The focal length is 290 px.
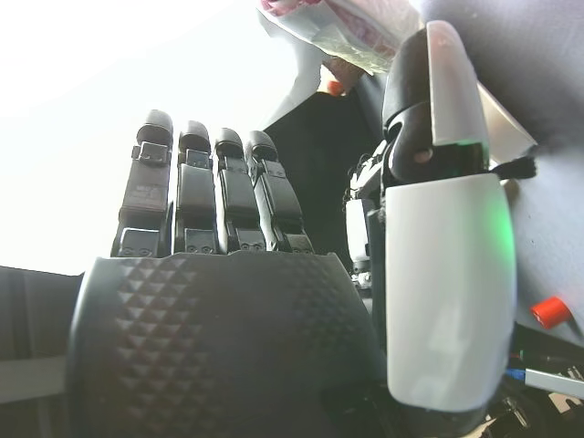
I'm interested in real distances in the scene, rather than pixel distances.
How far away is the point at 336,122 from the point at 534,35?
1.737 feet

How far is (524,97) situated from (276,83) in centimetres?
39.8

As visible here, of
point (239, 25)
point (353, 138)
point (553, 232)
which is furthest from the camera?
point (353, 138)

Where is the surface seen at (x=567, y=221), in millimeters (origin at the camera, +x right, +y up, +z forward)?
(224, 11, 226)

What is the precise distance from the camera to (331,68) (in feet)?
1.44

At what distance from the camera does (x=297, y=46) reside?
471mm

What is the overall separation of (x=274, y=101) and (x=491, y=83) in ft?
1.24

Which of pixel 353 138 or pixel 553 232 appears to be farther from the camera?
pixel 353 138

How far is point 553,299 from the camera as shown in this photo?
33.2 cm

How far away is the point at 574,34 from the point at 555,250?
0.21 m

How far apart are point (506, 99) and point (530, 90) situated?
1.08 inches

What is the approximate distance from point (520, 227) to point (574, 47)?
0.747 feet

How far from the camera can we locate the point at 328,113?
2.095 feet

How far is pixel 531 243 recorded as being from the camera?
0.31 m

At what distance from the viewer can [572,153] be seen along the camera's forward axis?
17.8 centimetres

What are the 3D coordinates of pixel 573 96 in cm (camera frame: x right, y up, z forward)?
(15.7, 7.8, 15.2)

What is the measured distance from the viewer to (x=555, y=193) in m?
0.22

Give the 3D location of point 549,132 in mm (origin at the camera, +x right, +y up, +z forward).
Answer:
(174, 70, 187)

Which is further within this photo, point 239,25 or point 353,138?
point 353,138

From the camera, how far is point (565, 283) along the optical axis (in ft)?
0.94

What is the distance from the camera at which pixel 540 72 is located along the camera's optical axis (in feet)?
0.54

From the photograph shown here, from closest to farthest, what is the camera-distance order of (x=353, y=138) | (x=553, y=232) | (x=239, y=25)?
1. (x=553, y=232)
2. (x=239, y=25)
3. (x=353, y=138)
